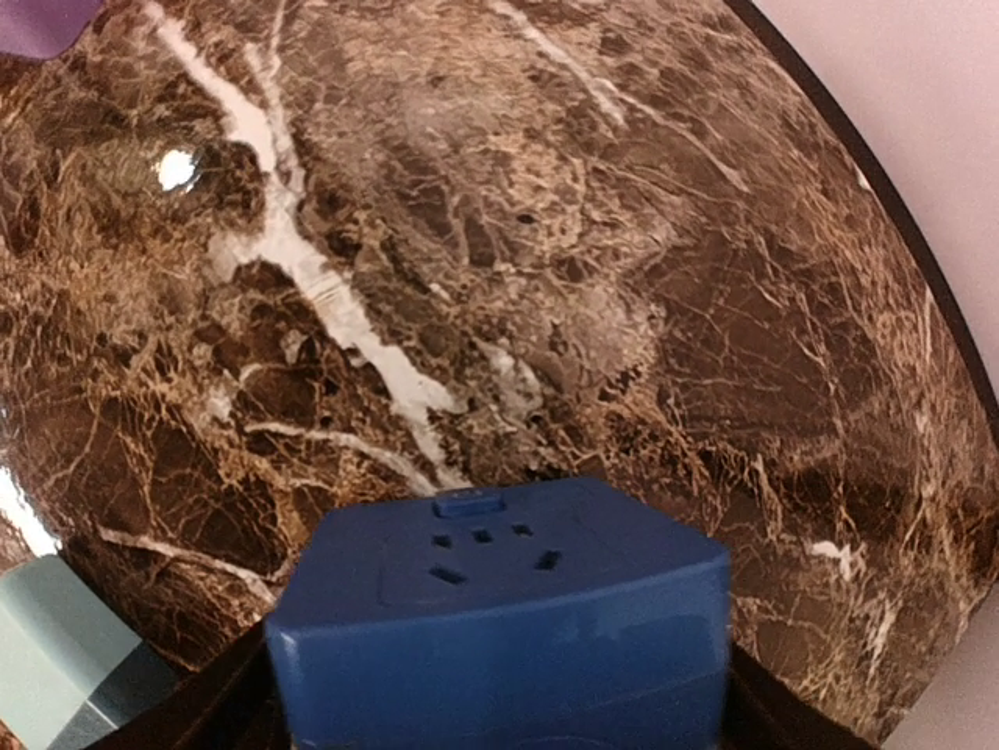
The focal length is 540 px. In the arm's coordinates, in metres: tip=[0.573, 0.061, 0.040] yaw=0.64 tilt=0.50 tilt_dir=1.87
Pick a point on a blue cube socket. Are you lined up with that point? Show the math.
Blue cube socket: pixel (547, 616)
Where the gripper would land: (470, 606)
Offset right in the image ~ 0.002 m
Offset up in the image ~ 0.022 m
Image right, in the arm's axes = (cos(yaw), sin(yaw)) = (cos(0.64), sin(0.64)) = (0.802, 0.597)
Image up, in the arm's axes = (-sin(yaw), cos(yaw)) = (-0.597, 0.802)
Move = offset right * image right + offset up * image up = 0.002 * (0.802, 0.597) + 0.022 * (-0.597, 0.802) = (-0.012, 0.019) m
Goal = tip + move = (0.573, 0.061) + (-0.012, 0.019) = (0.561, 0.080) m
Length of the move = sqrt((-0.012)**2 + 0.019**2) = 0.022 m
Lined up (within 0.02 m)? 0.022 >= 0.02, so no
